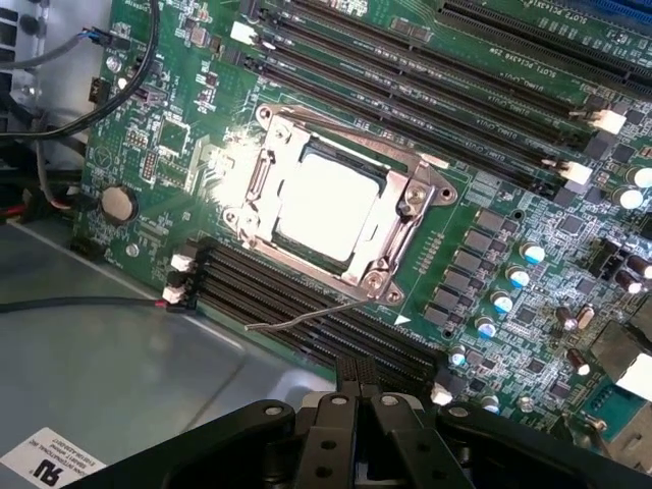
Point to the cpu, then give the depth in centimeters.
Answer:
(326, 204), 18.7 centimeters

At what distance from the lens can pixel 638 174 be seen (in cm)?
15.2

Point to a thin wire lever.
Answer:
[309,315]

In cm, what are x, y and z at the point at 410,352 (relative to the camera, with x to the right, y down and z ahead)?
(4.3, 5.3, 20.3)

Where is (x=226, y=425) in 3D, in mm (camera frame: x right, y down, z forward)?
(-22, 40, 90)

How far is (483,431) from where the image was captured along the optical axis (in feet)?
0.303

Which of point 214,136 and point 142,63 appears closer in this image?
point 142,63

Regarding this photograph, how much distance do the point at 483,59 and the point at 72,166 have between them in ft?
0.785

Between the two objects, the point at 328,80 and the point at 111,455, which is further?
the point at 328,80

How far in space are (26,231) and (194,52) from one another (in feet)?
0.497

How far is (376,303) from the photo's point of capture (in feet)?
0.662

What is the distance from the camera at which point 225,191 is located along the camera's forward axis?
208 mm

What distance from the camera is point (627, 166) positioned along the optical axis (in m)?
0.160

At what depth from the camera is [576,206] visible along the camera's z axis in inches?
6.61

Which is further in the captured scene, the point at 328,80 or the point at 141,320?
the point at 141,320

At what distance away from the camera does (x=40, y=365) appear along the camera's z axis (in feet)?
0.535

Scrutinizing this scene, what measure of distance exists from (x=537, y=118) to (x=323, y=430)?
0.148 meters

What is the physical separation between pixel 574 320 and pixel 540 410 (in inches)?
2.17

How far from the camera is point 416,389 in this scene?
205mm
